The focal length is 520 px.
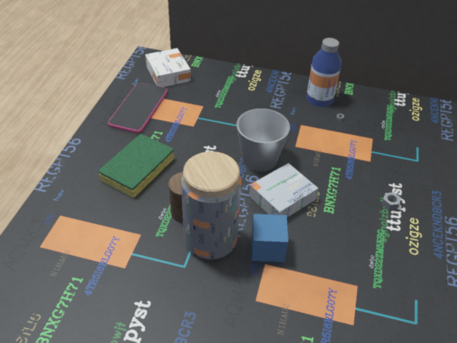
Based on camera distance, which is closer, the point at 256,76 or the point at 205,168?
the point at 205,168

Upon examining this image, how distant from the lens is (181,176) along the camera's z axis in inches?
31.31

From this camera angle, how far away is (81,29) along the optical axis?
241.1 cm

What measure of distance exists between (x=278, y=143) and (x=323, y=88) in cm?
21.6

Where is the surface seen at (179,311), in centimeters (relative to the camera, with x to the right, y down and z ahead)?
(-6.7, 19.1, 70.8)

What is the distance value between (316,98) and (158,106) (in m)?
0.311

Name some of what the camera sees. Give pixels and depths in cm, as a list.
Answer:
- box (168, 68): 105.8 cm
- jar (211, 204): 67.6 cm

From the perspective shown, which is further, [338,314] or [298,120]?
[298,120]

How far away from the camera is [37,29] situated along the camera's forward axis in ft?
7.870

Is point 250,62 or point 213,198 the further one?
point 250,62

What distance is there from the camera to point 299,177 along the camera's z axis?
855 millimetres

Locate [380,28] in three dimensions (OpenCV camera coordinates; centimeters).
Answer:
(36.4, -34.0, 124.0)

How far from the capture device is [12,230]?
2.611 ft

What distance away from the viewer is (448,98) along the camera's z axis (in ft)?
4.338

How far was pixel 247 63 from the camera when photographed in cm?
140.6

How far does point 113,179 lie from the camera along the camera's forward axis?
0.846 m

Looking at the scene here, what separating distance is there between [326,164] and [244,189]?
0.524 ft

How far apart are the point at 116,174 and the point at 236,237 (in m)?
0.233
